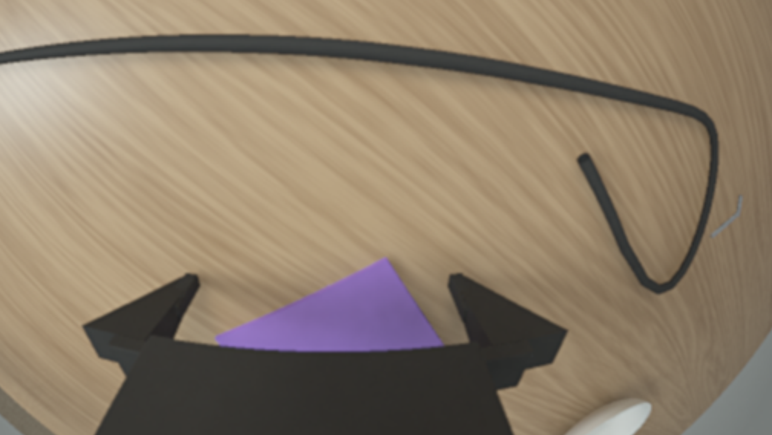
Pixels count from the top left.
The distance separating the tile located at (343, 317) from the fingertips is 1.8 centimeters.
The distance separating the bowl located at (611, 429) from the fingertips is 29.4 centimeters.
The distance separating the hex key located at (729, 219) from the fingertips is 26.2 centimeters.
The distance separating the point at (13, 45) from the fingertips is 18.0 centimeters.
